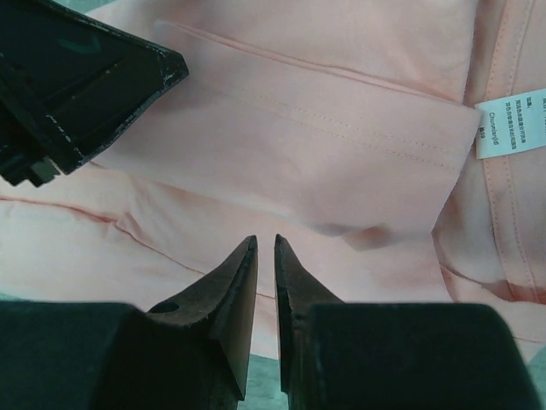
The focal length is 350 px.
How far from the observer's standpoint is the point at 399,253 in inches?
7.44

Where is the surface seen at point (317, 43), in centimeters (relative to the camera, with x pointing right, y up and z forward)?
(2.3, 8.5, 17.9)

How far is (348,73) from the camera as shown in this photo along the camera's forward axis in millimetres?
177

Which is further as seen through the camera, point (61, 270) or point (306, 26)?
point (61, 270)

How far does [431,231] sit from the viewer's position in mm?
178

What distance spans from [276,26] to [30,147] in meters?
0.132

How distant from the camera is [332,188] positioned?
0.190 meters

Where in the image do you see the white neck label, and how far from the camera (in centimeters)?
(513, 123), 15.2 centimeters

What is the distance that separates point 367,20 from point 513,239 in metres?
0.129

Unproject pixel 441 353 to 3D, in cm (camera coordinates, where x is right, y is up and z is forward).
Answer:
(1.5, -1.3, 3.1)

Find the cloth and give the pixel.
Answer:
(263, 240)

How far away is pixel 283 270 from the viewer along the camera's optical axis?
0.103m

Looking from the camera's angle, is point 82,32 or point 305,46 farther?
point 305,46

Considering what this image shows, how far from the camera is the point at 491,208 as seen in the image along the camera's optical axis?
16.7cm

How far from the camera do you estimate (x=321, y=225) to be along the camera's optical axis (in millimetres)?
192

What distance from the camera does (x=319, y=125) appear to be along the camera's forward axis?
0.188 metres

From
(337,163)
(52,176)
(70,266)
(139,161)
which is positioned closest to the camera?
(52,176)

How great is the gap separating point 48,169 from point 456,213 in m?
0.186

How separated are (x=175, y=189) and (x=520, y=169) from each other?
200 millimetres
